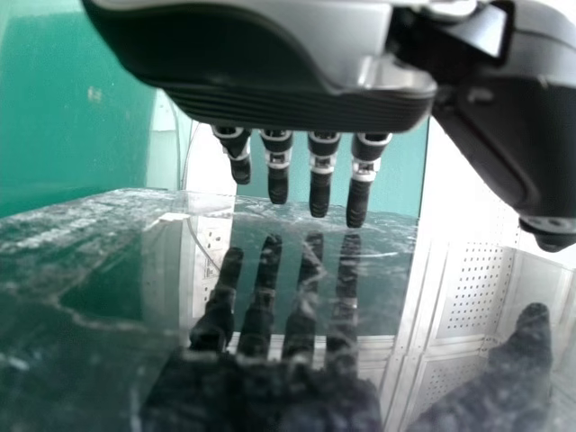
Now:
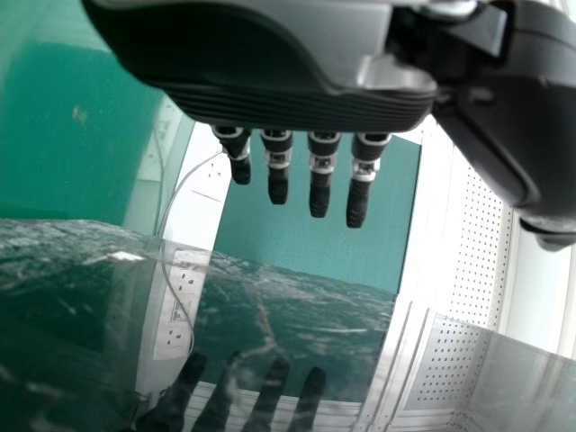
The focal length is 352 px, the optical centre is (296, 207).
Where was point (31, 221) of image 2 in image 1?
[76, 202]
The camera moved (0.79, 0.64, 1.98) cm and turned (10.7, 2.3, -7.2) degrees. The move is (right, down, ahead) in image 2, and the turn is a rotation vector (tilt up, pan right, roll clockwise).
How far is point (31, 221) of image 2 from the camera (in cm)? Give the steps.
Same point in image 1: (76, 202)
Lens distortion: too large to triangulate
Depth by eye ~ 17.6 cm
